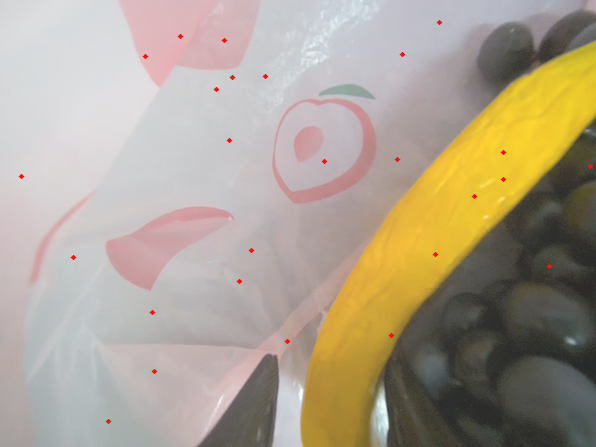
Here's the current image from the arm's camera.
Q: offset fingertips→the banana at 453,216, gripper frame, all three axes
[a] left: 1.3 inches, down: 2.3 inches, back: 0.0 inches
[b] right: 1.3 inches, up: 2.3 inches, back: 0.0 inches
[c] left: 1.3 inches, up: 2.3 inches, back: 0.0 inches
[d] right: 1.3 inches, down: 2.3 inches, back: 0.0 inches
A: b
